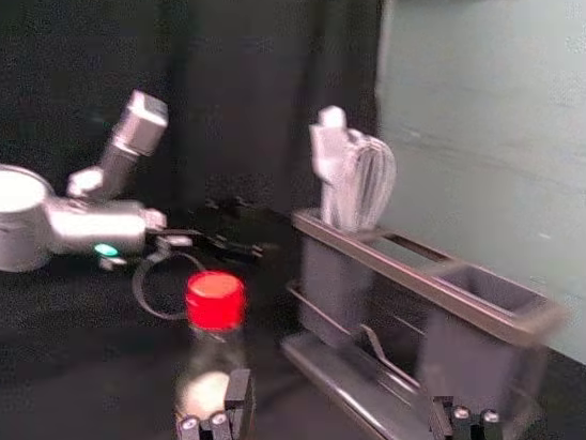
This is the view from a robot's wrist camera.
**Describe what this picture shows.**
A slightly blurry view of a dark work surface with a bottle, a rack of grey containers holding kitchen utensils, and a white and grey robot arm on the left, in front of a dark curtain and a pale wall.

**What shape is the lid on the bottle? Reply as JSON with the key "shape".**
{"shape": "cylindrical"}

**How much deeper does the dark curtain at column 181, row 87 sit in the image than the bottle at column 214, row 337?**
61 centimeters.

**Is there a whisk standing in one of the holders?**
Yes, a whisk is standing in one of the holders.

